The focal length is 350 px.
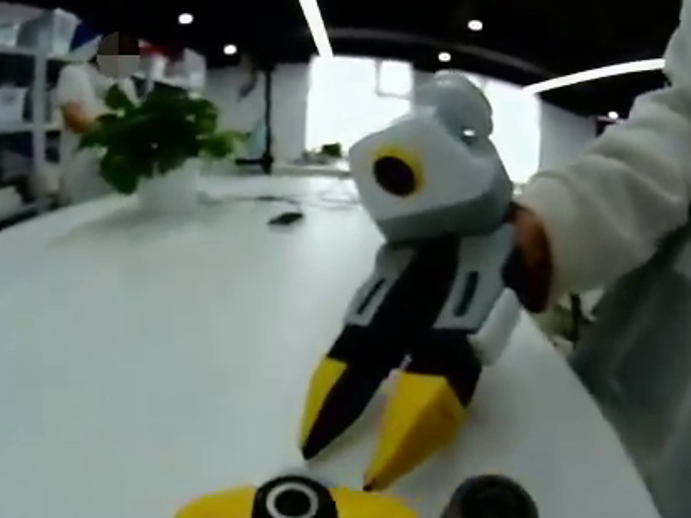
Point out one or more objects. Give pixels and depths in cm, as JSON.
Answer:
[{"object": "wheel", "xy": [296, 512], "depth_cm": 10.0}, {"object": "potted plant", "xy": [156, 139], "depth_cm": 61.8}]

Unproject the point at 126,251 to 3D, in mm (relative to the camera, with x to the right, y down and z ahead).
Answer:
(-314, -22, 446)

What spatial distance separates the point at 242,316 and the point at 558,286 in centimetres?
24.8

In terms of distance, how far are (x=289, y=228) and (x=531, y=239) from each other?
0.470 meters

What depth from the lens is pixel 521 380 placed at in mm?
232

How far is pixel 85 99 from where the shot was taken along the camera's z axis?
3.409 feet

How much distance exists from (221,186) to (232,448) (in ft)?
3.947

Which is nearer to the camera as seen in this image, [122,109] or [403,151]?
[403,151]

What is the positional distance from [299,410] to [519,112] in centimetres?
612.3

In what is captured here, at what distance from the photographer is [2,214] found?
1.475 metres

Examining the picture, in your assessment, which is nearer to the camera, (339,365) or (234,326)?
(339,365)

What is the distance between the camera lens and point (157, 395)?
0.572 ft

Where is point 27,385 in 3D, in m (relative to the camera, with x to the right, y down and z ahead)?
(-0.209, 0.074, 0.153)

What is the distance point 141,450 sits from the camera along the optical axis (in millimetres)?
133

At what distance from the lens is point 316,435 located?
0.146m

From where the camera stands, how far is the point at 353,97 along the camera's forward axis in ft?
16.567

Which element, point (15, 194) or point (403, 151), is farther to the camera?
point (15, 194)

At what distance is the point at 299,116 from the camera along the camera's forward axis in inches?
201.00
